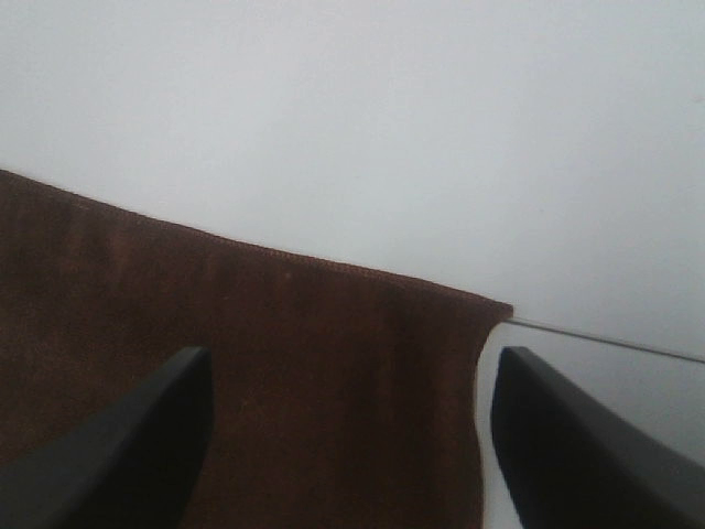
(1) The towel near (243, 352), relative to the gripper: left side or right side?
Solution: left
